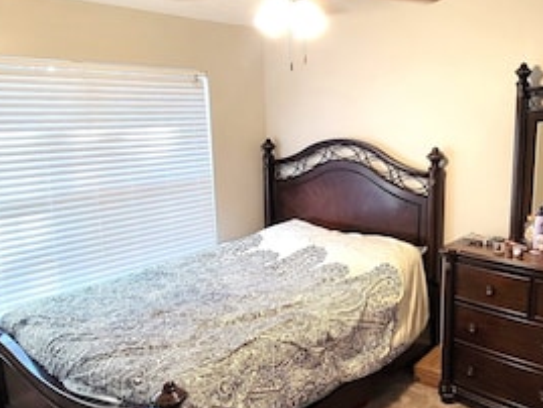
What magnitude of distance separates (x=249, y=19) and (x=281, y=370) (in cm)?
257

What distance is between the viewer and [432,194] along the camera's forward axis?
309 cm

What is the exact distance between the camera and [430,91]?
10.1 ft

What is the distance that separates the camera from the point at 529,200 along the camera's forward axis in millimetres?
2671

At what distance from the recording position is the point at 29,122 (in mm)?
3119

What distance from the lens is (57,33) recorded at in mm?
3128

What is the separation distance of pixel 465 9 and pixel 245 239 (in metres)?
2.08

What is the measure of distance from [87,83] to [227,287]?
144 cm

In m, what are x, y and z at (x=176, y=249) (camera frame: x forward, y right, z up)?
(3.88, -0.61, -0.32)

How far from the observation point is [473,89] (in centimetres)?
288

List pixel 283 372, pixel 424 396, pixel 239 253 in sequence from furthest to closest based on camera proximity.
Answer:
pixel 239 253 > pixel 424 396 > pixel 283 372

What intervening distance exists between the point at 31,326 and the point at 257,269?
3.72 ft

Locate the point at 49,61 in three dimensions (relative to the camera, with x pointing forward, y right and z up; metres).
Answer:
(3.12, -1.14, 0.77)

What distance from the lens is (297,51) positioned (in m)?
3.79

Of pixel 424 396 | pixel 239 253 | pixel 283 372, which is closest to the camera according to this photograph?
pixel 283 372

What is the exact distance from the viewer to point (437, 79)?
305 cm

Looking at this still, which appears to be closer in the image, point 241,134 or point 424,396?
point 424,396

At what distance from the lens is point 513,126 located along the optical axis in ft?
8.94

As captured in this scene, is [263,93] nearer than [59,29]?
No

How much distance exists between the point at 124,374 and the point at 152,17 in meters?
2.26

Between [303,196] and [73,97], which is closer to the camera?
[73,97]

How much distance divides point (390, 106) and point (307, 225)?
1022 millimetres

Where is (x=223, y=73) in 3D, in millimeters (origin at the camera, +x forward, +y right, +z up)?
(3852, -302, 929)
